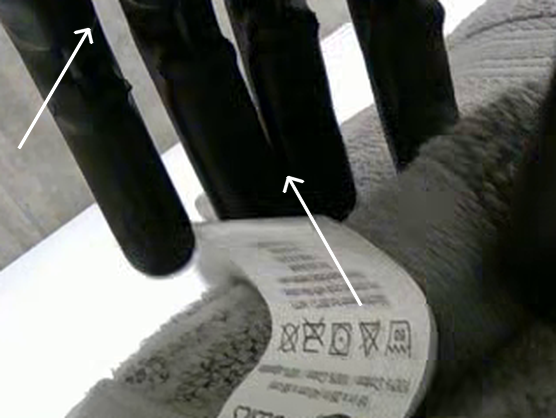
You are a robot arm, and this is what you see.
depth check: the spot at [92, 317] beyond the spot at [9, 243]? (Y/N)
N
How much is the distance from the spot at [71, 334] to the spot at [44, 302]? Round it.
7 cm
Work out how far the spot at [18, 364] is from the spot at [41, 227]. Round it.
21 cm
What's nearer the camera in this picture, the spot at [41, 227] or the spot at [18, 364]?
the spot at [18, 364]
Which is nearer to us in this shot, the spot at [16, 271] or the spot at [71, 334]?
the spot at [71, 334]
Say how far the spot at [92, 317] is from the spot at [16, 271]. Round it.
17 cm
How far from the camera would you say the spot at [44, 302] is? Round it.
39 cm
